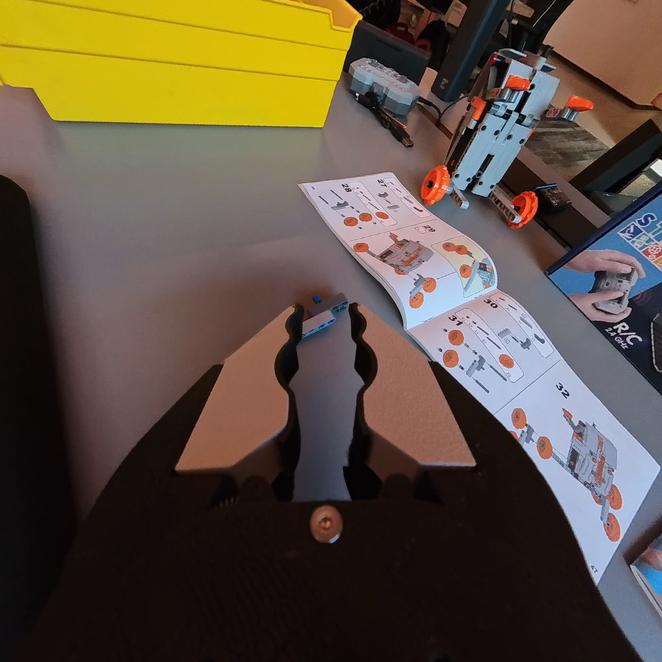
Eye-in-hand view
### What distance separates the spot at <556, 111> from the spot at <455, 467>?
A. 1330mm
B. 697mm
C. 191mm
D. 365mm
D.

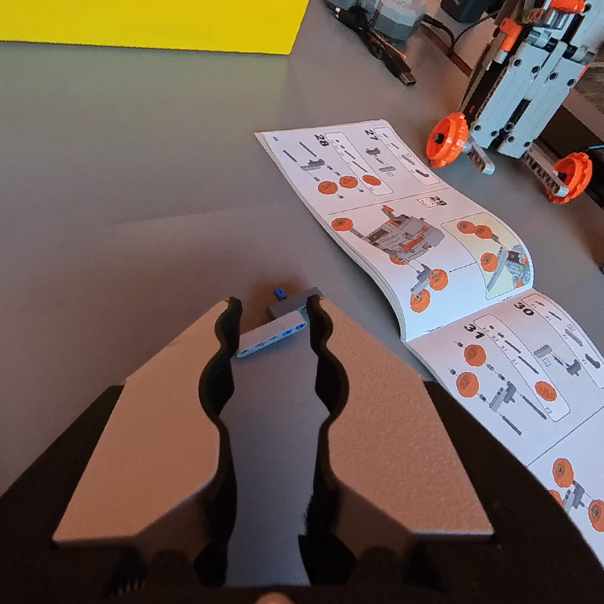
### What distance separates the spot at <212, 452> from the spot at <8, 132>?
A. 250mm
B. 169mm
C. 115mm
A.

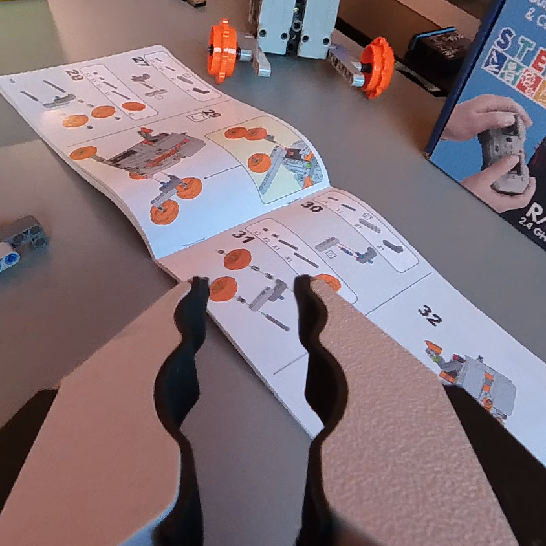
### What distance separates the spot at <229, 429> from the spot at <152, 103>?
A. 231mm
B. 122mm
A.

